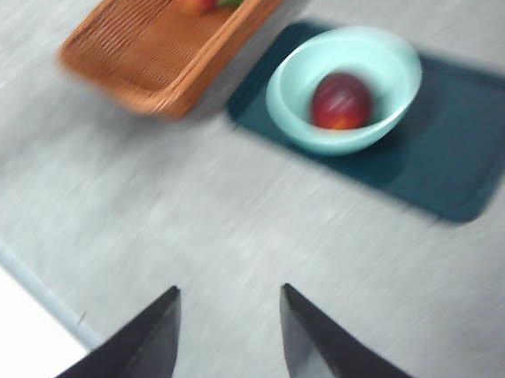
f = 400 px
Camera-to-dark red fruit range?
Approximately 34.2 cm
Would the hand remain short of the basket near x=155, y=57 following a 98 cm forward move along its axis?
Nope
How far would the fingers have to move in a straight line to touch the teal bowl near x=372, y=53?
Approximately 32.6 cm
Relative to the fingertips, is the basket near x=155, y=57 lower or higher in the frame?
Higher
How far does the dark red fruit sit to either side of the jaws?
9.7 cm to the right
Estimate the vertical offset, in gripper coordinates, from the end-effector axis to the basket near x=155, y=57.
6.0 cm up
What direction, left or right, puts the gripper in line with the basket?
Left
